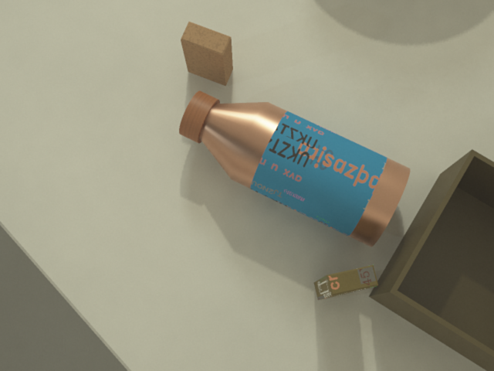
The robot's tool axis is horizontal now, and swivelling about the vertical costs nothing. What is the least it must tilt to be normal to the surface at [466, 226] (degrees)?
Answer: 90 degrees
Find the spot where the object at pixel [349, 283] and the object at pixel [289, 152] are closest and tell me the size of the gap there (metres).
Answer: 0.016 m
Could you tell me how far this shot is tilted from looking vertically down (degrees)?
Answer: 13 degrees
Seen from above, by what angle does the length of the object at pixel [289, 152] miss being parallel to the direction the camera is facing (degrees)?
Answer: 64 degrees
